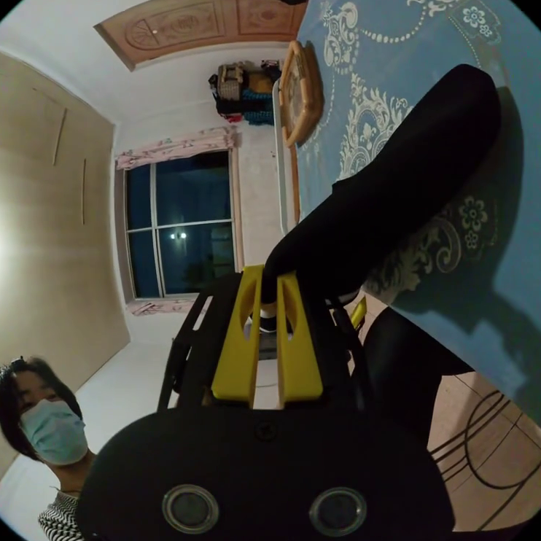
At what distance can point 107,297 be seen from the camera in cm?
433.1

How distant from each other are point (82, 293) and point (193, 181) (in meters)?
3.828

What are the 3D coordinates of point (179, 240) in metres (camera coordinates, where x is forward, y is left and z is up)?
(5.051, 2.383, 0.787)

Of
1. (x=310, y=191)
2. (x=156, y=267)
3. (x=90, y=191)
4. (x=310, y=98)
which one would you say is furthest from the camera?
(x=156, y=267)

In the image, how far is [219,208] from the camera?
4.879 metres

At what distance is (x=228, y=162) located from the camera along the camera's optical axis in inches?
181.50

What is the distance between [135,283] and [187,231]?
7.673ft

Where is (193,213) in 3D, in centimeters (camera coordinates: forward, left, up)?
(490.4, 195.5, 146.9)

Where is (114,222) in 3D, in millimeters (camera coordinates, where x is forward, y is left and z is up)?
(4477, 4169, 1310)

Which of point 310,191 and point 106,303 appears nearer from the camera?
point 310,191

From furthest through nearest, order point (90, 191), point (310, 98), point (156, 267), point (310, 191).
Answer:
point (156, 267), point (90, 191), point (310, 191), point (310, 98)

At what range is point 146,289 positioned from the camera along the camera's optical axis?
17.397ft

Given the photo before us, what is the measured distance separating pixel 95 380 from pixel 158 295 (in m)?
2.904

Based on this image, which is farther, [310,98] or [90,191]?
[90,191]

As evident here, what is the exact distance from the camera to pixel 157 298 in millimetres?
5297

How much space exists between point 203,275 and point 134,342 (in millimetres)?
3001

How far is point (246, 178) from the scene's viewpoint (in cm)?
452.0

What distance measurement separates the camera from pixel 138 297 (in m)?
5.340

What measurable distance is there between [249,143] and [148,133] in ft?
9.020

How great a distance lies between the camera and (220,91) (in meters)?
3.105

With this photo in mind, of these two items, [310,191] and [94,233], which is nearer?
[310,191]

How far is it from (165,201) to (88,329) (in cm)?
373.2

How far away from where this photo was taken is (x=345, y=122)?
2.302 ft
